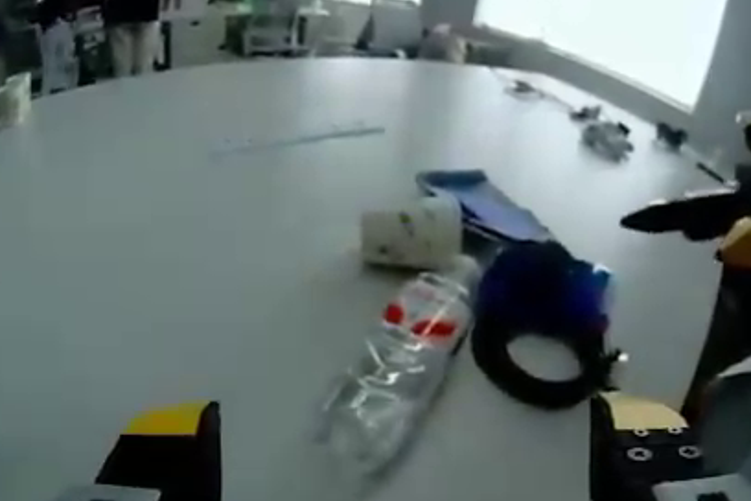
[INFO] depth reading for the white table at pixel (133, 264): 29 centimeters
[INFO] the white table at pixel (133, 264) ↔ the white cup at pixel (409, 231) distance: 25 centimeters
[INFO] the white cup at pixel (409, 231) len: 8 centimeters
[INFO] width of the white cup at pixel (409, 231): 6 centimeters
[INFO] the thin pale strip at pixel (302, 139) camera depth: 56 centimeters
